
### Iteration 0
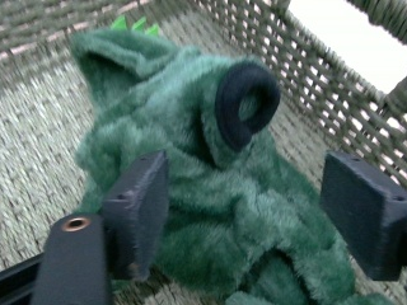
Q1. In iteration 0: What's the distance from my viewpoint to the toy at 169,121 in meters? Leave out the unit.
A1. 0.131


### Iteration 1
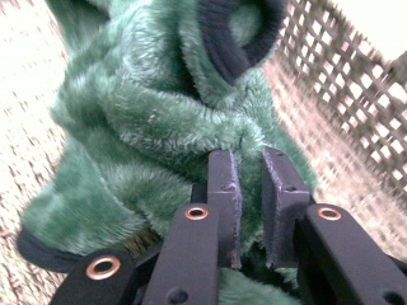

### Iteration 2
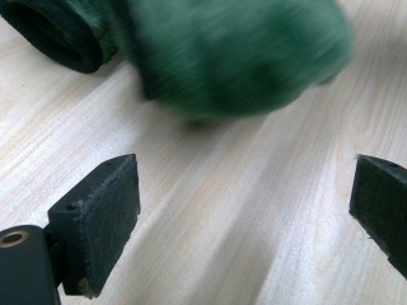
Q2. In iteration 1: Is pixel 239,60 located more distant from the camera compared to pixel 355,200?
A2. No

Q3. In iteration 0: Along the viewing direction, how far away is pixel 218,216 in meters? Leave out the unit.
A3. 0.134


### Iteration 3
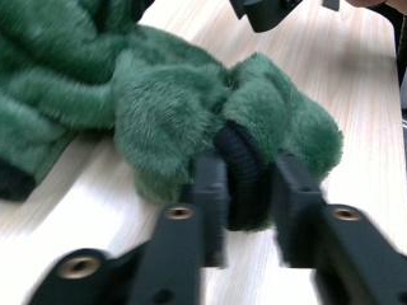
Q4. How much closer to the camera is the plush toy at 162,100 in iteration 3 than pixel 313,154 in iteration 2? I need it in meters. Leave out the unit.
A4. 0.028

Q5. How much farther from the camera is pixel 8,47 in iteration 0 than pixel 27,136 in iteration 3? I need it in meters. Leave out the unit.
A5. 0.110

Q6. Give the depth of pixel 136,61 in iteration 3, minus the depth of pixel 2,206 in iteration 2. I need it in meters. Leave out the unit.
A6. 0.030

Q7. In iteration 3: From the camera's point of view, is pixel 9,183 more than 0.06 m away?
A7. Yes

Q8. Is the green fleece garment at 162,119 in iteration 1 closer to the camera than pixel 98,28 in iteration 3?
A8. Yes

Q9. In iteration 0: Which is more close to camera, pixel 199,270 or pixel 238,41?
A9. pixel 199,270

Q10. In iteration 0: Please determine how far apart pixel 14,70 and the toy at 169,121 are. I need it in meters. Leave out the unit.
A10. 0.197

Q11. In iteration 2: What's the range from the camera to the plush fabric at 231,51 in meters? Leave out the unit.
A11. 0.092

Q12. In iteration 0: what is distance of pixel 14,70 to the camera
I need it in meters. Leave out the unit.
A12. 0.249

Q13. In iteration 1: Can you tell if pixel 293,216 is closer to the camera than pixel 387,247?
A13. Yes

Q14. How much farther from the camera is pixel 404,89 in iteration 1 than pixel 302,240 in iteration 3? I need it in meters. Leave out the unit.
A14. 0.056

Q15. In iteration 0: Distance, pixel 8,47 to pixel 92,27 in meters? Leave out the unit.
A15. 0.072

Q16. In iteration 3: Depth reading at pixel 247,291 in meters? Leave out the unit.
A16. 0.138

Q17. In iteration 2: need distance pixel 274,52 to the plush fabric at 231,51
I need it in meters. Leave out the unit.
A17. 0.014

